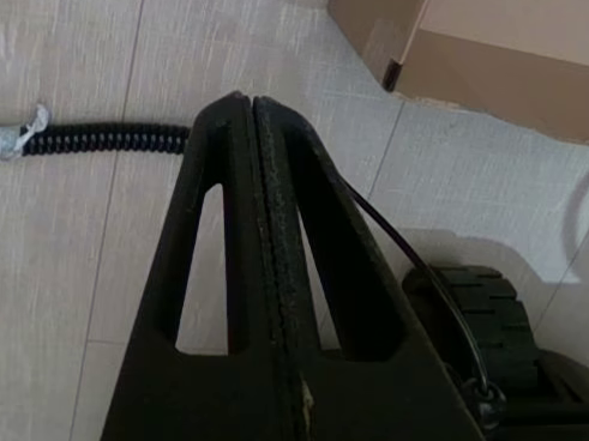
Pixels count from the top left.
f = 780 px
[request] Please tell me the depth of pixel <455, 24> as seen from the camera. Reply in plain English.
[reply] Pixel <455, 24> is at a depth of 55.6 centimeters.
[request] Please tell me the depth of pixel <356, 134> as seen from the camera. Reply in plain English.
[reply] Pixel <356, 134> is at a depth of 59.6 centimeters.
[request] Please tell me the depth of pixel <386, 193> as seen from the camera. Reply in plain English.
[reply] Pixel <386, 193> is at a depth of 63.3 centimeters.
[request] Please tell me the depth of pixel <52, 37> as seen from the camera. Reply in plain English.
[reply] Pixel <52, 37> is at a depth of 50.4 centimeters.
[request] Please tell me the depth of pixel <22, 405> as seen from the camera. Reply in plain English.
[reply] Pixel <22, 405> is at a depth of 69.0 centimeters.
